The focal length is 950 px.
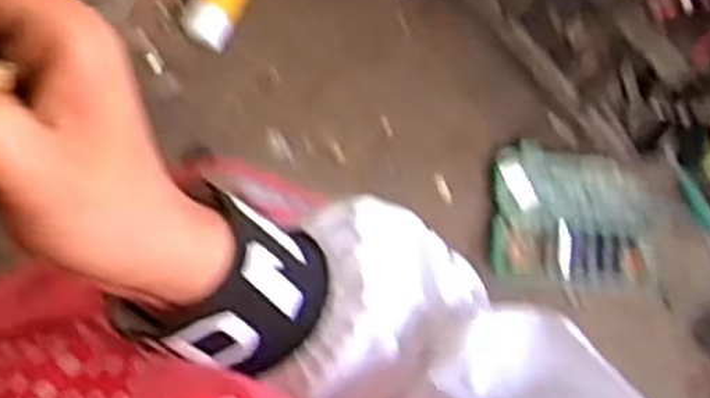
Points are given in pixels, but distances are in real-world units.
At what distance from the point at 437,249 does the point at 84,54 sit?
204mm

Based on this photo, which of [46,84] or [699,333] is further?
[699,333]

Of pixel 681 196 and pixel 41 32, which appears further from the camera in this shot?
pixel 681 196

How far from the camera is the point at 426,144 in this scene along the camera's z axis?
157.8 centimetres

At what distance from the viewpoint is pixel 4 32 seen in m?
0.268

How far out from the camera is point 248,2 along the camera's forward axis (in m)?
1.499

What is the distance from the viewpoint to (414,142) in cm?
157.3

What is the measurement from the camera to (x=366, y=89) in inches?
60.51

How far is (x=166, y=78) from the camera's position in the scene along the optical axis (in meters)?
1.498

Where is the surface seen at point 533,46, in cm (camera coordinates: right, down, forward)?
(26.9, -23.1, 145.6)

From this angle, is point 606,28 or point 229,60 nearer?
point 606,28

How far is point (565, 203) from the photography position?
5.283 feet

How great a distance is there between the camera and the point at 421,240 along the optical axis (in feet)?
1.401

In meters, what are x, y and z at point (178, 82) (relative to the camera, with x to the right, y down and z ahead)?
(-0.283, -0.187, 1.502)

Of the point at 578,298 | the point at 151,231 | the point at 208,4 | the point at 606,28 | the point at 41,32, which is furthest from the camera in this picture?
the point at 578,298

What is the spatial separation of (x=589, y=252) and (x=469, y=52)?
0.409 m

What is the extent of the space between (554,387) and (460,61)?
1167 millimetres

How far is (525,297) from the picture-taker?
5.351 feet

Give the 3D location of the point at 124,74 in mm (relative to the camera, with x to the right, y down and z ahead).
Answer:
(-71, -39, 288)

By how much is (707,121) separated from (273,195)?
567 mm

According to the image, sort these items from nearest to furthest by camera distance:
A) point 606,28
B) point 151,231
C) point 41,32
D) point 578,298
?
point 41,32
point 151,231
point 606,28
point 578,298

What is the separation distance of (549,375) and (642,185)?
1.271m
